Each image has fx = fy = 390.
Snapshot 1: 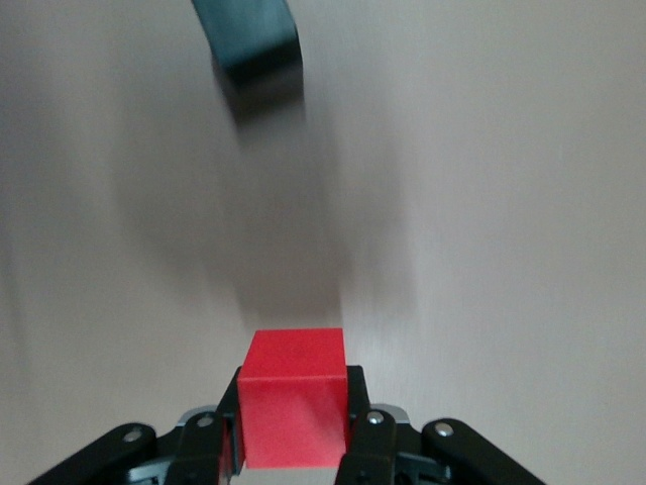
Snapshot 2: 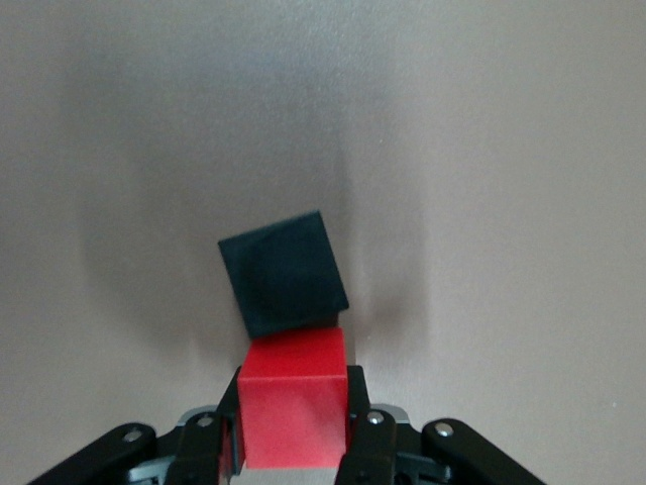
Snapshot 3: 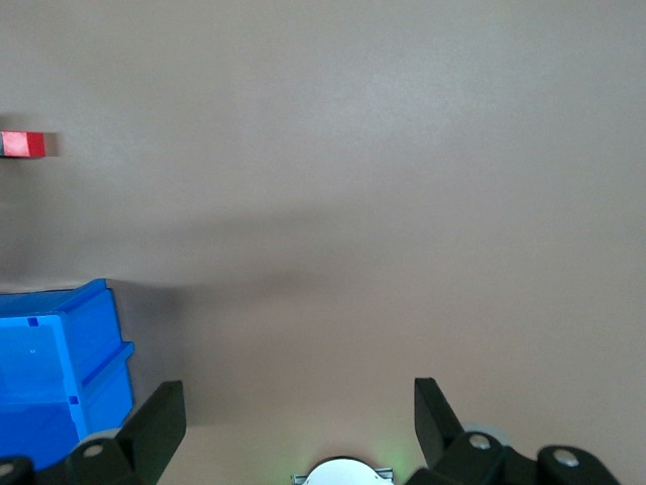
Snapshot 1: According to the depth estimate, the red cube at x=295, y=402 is 4.6 inches from the camera.
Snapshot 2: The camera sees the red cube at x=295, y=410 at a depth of 4.6 inches.
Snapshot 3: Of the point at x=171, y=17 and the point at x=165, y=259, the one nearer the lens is the point at x=171, y=17.
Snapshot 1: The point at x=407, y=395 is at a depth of 7.8 inches.
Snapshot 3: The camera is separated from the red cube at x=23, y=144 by 21.6 inches.
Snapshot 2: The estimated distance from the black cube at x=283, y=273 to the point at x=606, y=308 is 5.7 inches.
